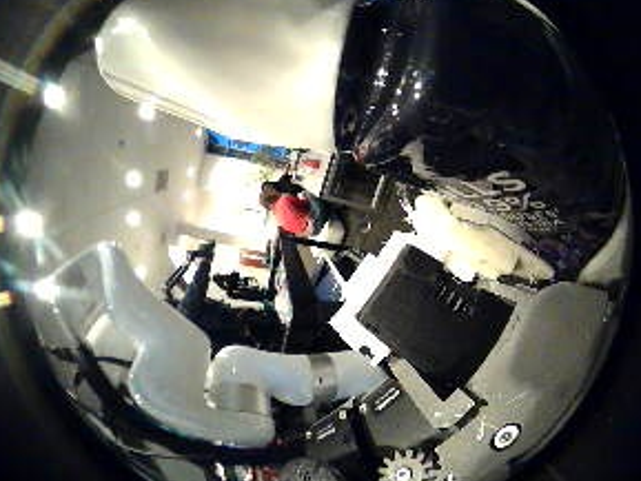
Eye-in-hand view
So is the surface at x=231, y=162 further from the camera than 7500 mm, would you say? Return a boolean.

false

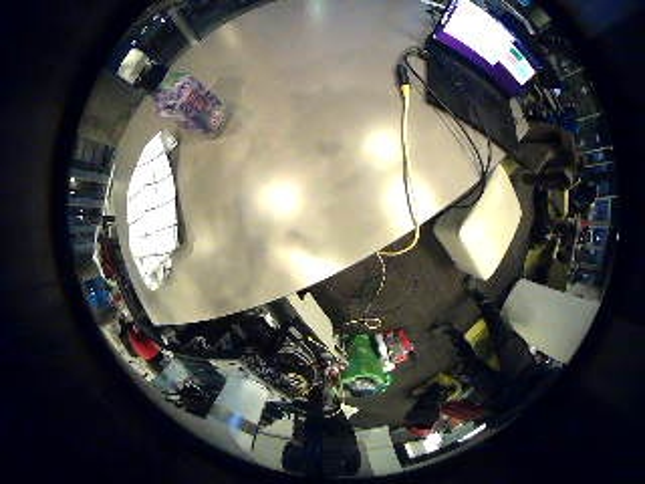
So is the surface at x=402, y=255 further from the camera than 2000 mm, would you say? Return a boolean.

false

